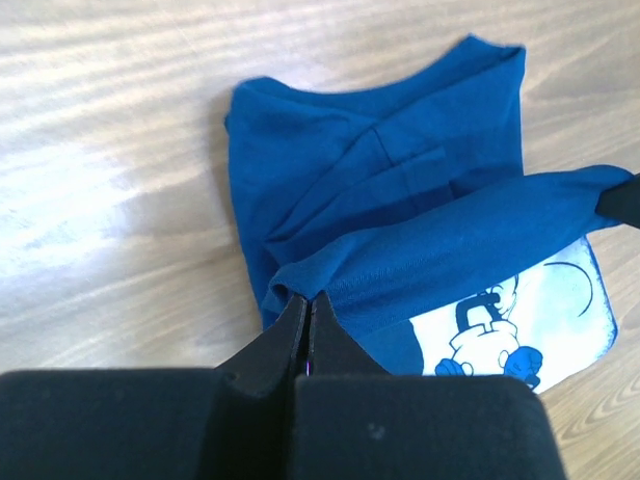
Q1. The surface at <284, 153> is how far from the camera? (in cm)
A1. 20.8 cm.

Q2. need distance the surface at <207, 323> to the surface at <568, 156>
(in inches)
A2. 10.7 in.

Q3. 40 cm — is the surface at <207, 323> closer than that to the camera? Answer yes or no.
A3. Yes.

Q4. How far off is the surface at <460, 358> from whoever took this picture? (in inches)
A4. 7.7 in.

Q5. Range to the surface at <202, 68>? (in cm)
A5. 19.4 cm.

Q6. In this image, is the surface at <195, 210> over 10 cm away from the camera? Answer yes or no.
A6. Yes.

